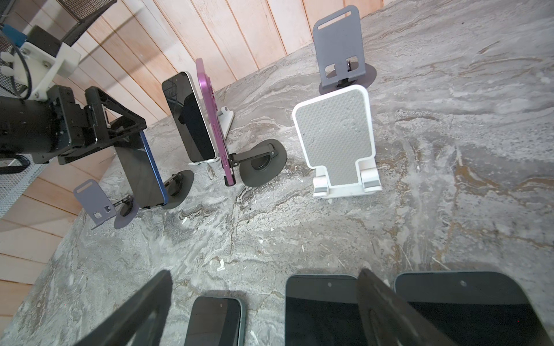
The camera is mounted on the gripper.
In the end effector's frame, what displacement reaches the small gray stand @ (337, 39)? 4.0 inches to the right / 4.6 inches up / 9.5 inches forward
Give me the fingertip distance to the black round stand @ (260, 169). about 8.4 inches
Report the horizontal and vertical correction that brings the gripper in line with the purple phone. 2.1 inches to the left / 2.9 inches up
What's the along-axis gap between the gripper tips and the purple phone? about 5.4 inches
